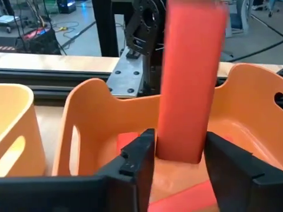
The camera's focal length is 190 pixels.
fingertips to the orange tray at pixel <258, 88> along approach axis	110 millimeters
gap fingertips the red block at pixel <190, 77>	40 millimeters
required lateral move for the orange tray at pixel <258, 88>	right
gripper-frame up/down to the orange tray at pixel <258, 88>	up: 4 millimeters
